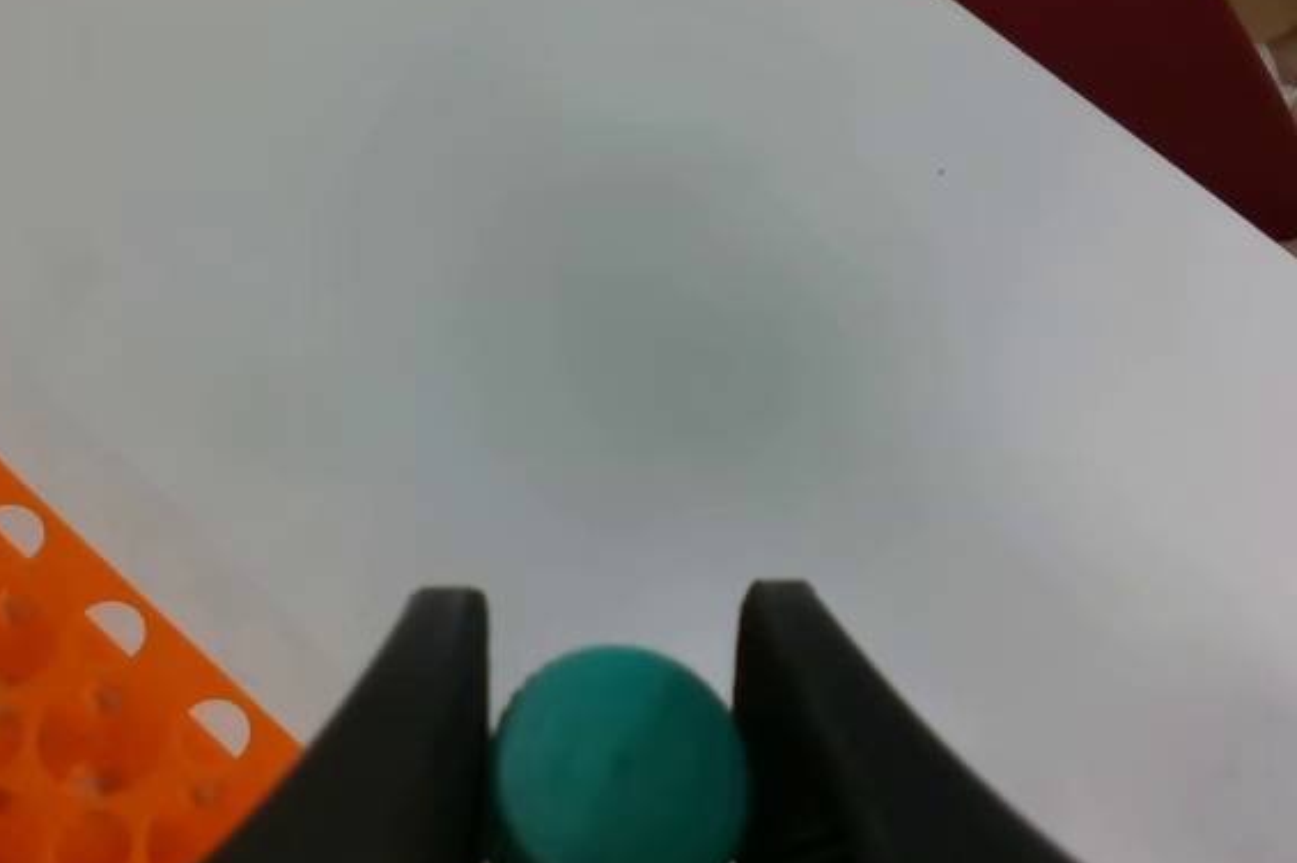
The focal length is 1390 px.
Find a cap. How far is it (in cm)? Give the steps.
Position in the image: (620, 790)
Edges: (492, 767), (747, 767)
Span in the image = 747 - 492 = 255 px
Real span ≈ 2.0 cm
Depth = focal length × real span / span in the image = 1390 × 2.0 / 255 = 10.9 cm
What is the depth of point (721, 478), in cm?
46.5
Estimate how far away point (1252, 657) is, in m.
0.49
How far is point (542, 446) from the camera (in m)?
0.45
